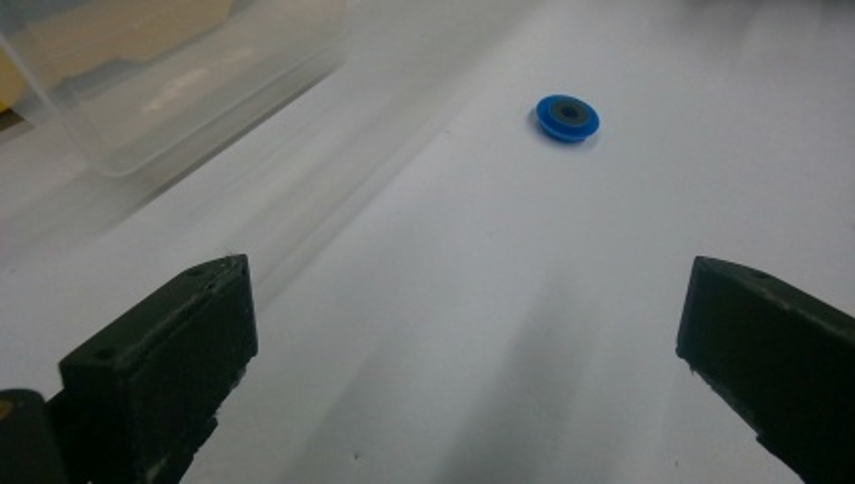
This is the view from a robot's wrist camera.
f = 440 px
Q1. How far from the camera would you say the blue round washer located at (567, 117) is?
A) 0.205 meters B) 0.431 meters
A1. A) 0.205 meters

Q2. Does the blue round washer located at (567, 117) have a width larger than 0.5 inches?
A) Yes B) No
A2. A) Yes

